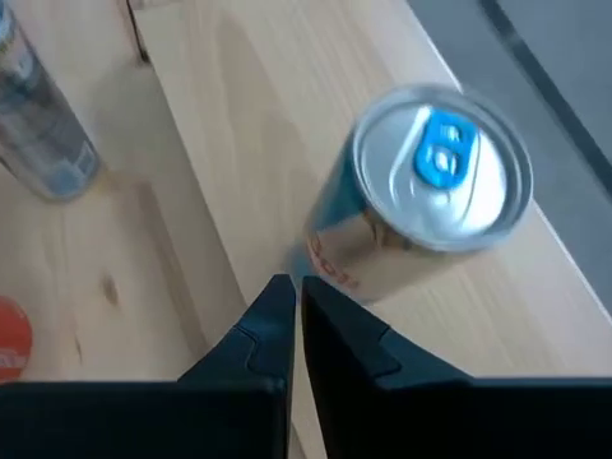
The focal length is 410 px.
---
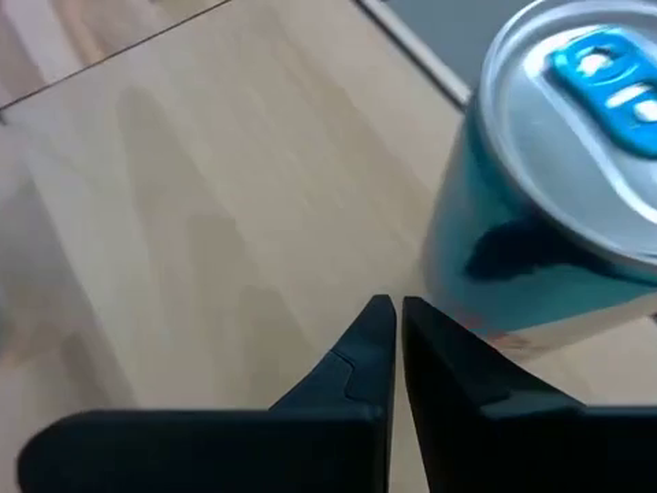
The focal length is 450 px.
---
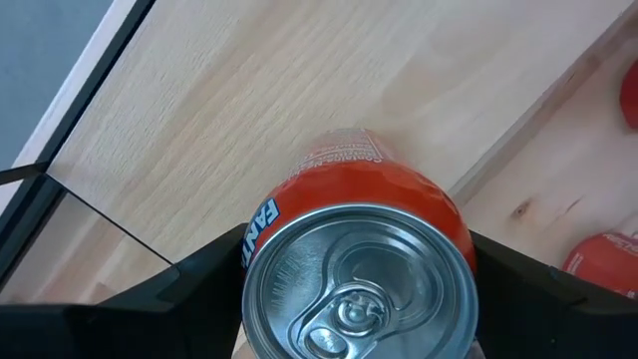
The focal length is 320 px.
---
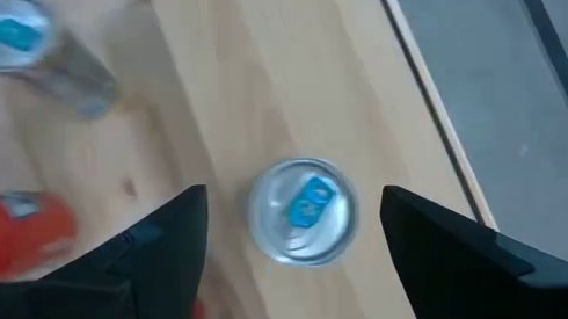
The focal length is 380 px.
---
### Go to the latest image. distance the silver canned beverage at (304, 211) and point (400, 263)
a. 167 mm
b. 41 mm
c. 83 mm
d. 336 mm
c

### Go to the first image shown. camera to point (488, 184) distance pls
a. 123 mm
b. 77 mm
a

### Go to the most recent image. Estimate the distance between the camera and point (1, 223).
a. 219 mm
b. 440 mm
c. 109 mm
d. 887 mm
a

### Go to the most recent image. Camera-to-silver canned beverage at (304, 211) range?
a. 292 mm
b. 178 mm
b

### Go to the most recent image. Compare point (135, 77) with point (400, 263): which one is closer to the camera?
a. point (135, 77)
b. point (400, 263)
b

